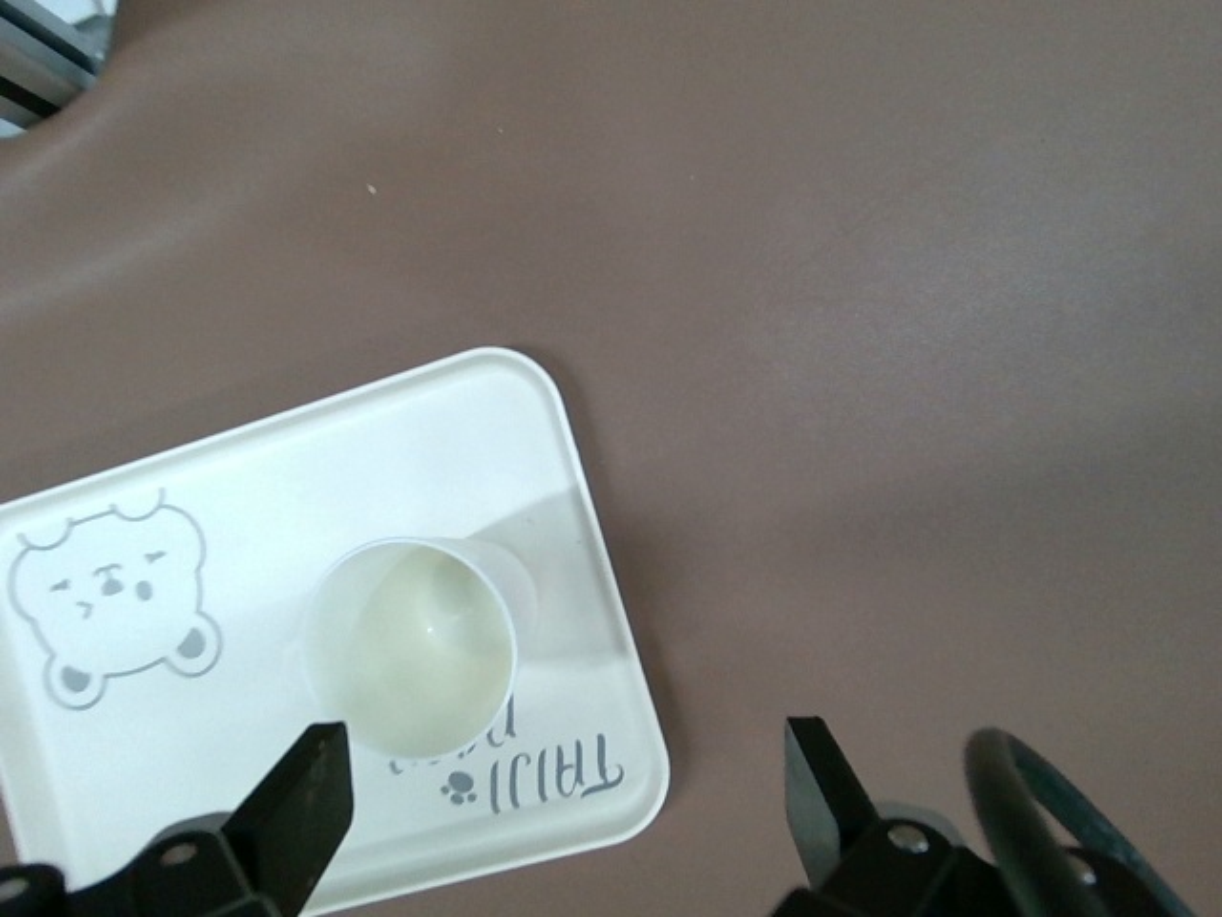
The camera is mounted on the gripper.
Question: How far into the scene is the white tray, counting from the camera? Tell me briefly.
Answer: Somewhere near 35.2 cm.

